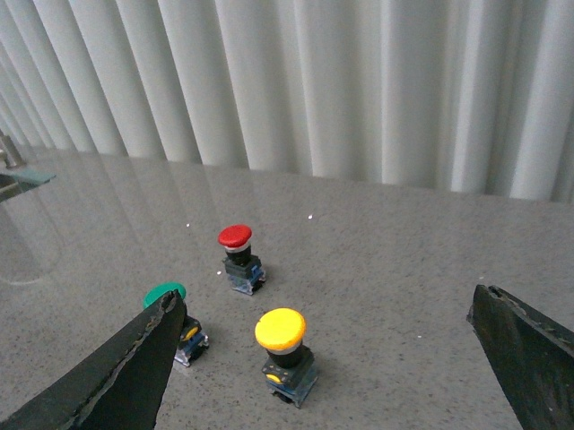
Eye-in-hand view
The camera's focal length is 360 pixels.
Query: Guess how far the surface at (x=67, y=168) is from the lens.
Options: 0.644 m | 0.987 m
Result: 0.987 m
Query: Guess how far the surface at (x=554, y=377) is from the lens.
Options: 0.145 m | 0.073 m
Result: 0.073 m
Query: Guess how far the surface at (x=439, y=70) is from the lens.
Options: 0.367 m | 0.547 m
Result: 0.547 m
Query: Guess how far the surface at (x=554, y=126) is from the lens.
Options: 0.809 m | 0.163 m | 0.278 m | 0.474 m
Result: 0.474 m
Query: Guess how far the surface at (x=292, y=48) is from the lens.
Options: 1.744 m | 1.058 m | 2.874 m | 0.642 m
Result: 0.642 m
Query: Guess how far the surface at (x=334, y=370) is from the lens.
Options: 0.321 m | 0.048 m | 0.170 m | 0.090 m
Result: 0.321 m
